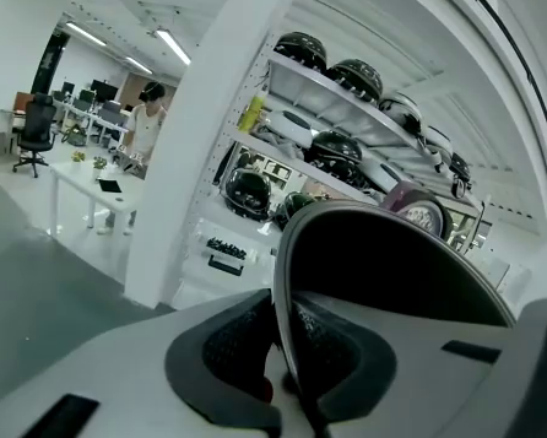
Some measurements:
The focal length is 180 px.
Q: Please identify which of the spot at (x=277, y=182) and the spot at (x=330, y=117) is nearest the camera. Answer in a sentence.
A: Looking at the spot at (x=277, y=182) and the spot at (x=330, y=117), what sits nearer the lens is the spot at (x=330, y=117).
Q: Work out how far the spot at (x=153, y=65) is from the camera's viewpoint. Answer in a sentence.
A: In this image, the depth of the spot at (x=153, y=65) is roughly 4.08 m.
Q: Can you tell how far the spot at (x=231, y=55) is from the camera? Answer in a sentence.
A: Measured from the camera, the spot at (x=231, y=55) is 0.59 m away.
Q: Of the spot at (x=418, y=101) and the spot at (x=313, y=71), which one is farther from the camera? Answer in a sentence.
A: For the spot at (x=313, y=71) versus the spot at (x=418, y=101), the deeper object is the spot at (x=418, y=101).
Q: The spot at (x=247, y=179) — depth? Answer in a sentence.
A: From the lens, the spot at (x=247, y=179) is about 1.11 m away.
